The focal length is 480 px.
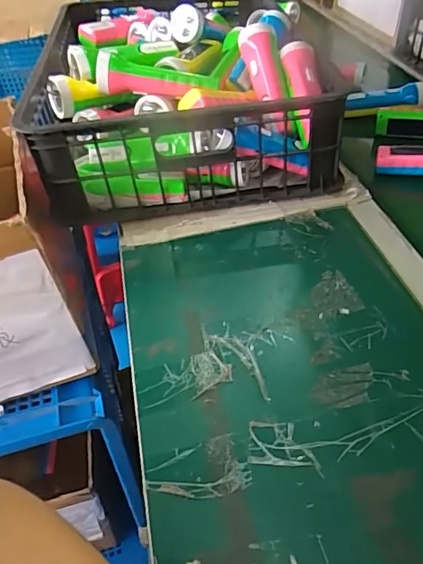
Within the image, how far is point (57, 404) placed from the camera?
664 mm

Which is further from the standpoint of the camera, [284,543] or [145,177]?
[145,177]

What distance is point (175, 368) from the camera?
1.486 feet

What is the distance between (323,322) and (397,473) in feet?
0.542

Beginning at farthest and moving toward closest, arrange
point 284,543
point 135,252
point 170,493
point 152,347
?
1. point 135,252
2. point 152,347
3. point 170,493
4. point 284,543

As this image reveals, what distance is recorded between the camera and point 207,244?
590 mm

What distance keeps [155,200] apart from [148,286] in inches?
5.66

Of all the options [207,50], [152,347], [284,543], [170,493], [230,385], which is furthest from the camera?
[207,50]

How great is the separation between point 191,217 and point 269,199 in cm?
10.8

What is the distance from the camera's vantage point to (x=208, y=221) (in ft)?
2.039

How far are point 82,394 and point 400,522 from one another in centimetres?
46.5

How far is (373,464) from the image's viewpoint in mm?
361

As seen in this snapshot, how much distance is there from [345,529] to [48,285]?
1.339ft

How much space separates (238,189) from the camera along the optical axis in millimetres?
646

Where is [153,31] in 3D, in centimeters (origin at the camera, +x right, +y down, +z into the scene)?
(-9.6, -42.3, 83.2)

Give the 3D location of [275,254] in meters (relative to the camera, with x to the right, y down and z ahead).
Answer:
(0.077, -0.033, 0.565)

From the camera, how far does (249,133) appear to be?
1.955ft

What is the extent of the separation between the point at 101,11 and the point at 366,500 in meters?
0.969

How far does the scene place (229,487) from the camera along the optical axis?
36.3 cm

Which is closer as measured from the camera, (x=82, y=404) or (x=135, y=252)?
(x=135, y=252)

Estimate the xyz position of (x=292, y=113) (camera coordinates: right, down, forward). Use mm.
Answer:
(96, -198, 562)

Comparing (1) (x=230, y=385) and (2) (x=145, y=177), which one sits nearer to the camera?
(1) (x=230, y=385)

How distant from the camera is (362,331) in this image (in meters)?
0.462
